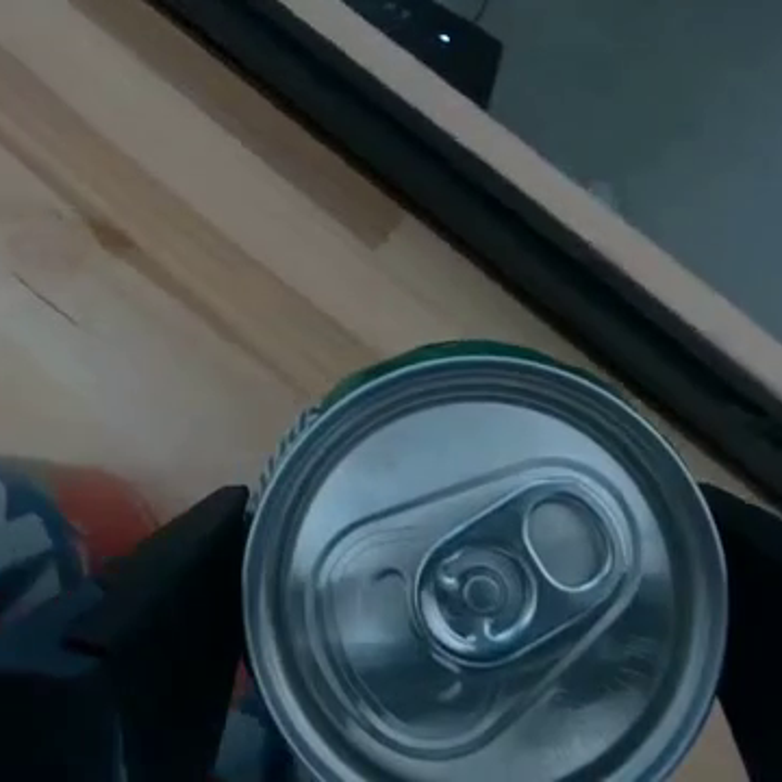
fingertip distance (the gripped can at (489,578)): 31 mm
